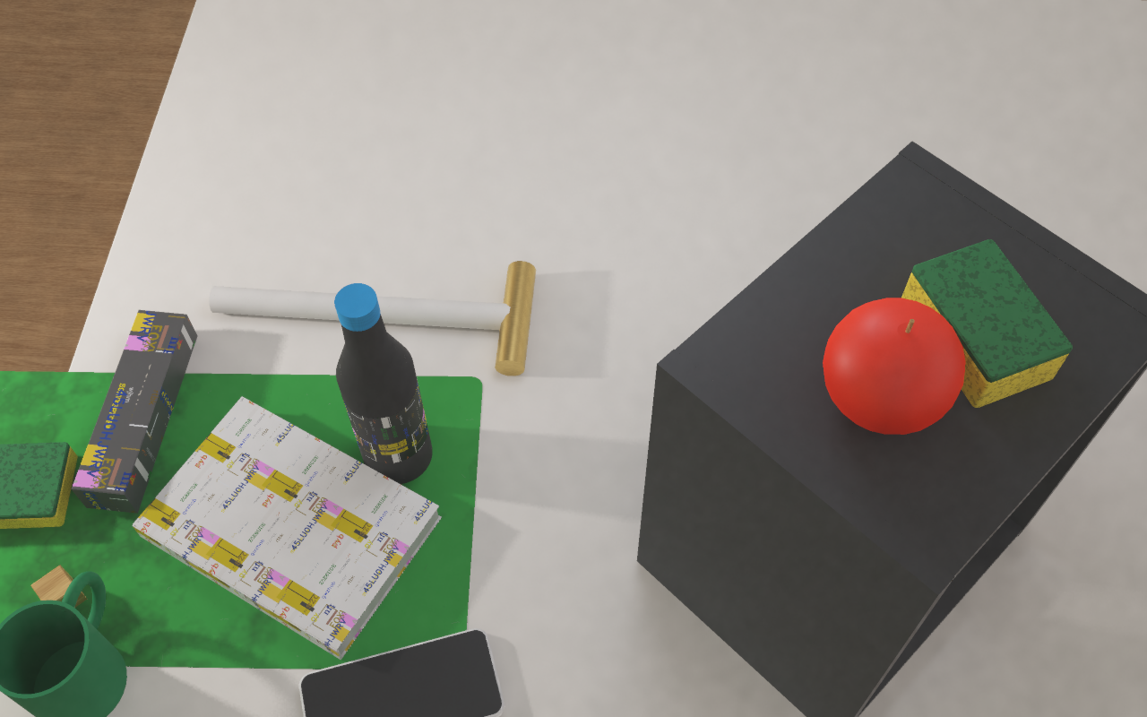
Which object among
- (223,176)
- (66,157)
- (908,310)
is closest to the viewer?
(908,310)

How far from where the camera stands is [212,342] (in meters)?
1.101

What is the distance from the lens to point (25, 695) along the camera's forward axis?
2.756 feet

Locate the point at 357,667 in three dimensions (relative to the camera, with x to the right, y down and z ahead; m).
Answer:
(-0.168, 0.240, 0.929)

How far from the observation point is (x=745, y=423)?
27.66 inches

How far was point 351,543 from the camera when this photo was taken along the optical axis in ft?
3.177

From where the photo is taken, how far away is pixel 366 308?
83.9cm

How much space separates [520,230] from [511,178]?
67 mm

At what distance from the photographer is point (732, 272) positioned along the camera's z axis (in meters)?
1.141

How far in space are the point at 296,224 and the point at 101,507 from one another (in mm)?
331

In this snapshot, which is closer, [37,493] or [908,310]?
[908,310]

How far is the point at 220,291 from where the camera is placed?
1.100m

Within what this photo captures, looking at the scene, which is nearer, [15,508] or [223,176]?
[15,508]

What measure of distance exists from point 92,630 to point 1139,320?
2.463ft

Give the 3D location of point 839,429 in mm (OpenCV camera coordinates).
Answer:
(156, 42, 701)

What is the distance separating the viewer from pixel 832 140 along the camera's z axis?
4.034 feet

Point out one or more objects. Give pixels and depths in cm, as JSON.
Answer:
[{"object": "sponge", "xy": [991, 321], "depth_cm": 69.8}, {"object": "bottle", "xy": [380, 390], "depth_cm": 89.9}]

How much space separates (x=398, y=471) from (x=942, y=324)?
503 millimetres
